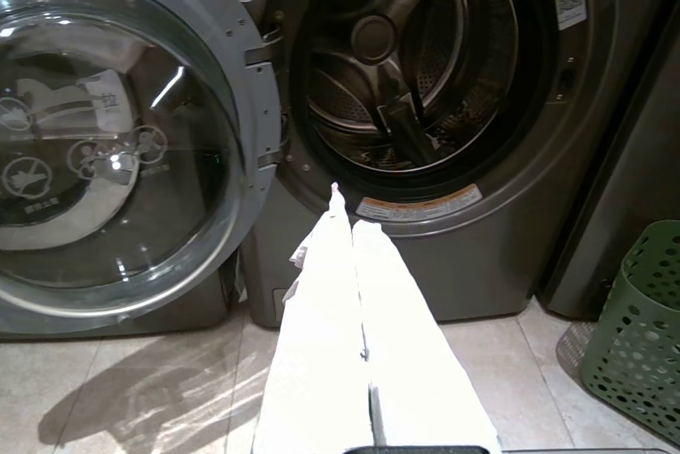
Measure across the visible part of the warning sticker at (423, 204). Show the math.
Actual span ≈ 24.5 cm
Opposite edges: (357, 213), (481, 198)
Span in pixels = √((481 - 357)² + (213 - 198)²) = 125 px
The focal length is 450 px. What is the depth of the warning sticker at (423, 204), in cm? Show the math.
Depth = focal length · actual span / span in pixels = 450 · 24.5 / 125 = 88.2 cm
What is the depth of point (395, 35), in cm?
109.4
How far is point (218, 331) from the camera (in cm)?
109.2
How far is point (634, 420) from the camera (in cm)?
89.1
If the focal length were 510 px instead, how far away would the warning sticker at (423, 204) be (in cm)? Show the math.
Depth = focal length · actual span / span in pixels = 510 · 24.5 / 125 = 100.0 cm
